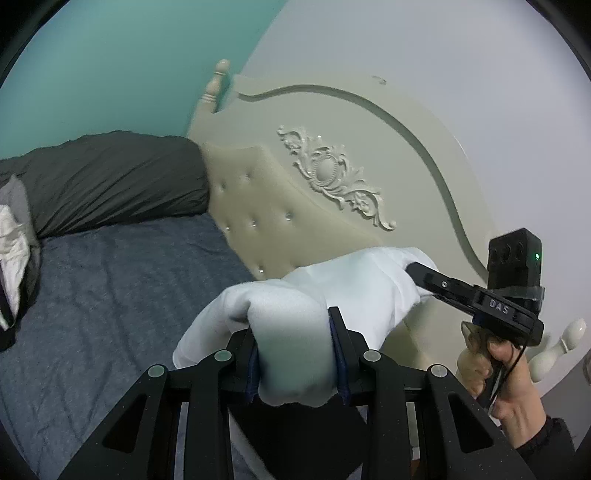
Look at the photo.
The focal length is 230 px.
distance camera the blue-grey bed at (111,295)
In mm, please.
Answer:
About 427mm.
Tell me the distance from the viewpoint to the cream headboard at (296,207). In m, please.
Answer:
About 0.528m.
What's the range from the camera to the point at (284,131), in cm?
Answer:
About 52.3cm.
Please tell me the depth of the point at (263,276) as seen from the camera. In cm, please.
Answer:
About 63.2cm.
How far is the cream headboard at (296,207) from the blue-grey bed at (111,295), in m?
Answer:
About 0.525m.
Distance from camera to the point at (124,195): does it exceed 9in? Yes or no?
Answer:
Yes.
